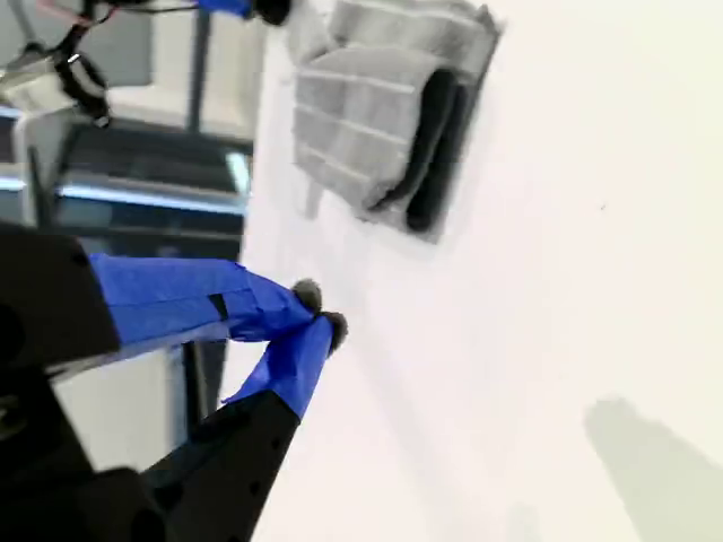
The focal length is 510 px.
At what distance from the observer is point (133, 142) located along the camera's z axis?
1.908 meters

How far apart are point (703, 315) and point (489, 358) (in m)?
0.101

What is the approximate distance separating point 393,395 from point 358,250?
0.383ft

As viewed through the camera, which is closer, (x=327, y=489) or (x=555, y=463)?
(x=555, y=463)

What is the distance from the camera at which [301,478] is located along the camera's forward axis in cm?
47.8

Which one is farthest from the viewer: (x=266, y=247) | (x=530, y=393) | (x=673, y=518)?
(x=266, y=247)

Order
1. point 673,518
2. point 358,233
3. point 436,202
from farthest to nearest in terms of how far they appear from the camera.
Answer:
point 358,233, point 436,202, point 673,518

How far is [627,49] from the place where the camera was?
17.2 cm

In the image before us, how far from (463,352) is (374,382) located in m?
0.113

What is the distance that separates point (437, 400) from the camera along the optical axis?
27.3 cm

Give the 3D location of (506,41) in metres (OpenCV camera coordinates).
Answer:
(0.063, -0.102, 0.229)

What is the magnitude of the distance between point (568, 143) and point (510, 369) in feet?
0.314

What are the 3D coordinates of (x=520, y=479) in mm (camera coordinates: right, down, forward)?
(63, 85, 208)

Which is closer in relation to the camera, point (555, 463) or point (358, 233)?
point (555, 463)

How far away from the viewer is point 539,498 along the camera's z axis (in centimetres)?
19.8

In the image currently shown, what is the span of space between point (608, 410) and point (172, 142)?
6.661 ft

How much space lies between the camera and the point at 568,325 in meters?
0.191

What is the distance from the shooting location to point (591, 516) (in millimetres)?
175

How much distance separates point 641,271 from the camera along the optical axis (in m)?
0.164

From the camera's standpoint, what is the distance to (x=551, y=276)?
201 mm

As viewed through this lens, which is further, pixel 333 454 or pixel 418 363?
pixel 333 454

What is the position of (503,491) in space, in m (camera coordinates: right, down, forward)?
(0.058, 0.094, 0.217)
